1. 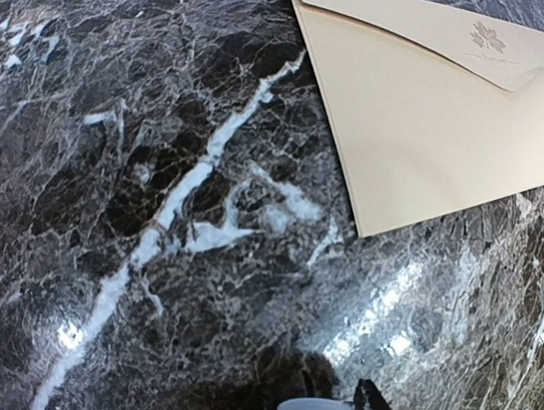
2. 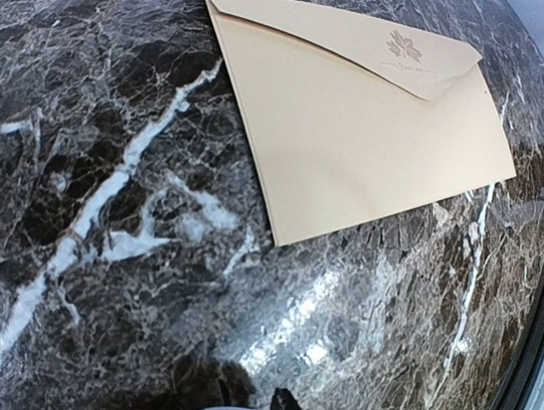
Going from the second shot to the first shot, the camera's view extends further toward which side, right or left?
Left.
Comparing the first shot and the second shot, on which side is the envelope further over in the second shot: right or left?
Left.
